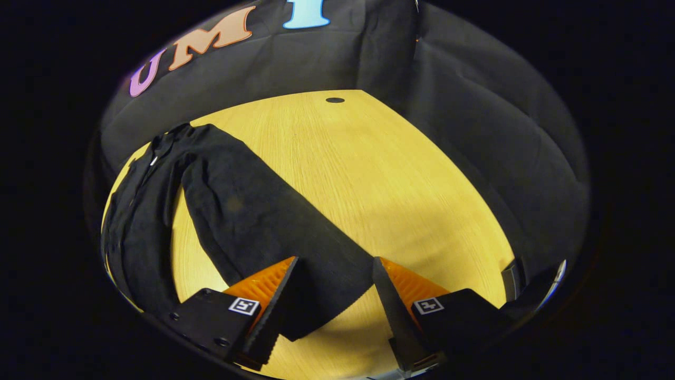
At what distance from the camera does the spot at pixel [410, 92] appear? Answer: Roughly 0.558 m.
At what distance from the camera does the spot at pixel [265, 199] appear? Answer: Roughly 0.209 m.
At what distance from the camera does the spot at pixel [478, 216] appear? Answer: Roughly 0.208 m.
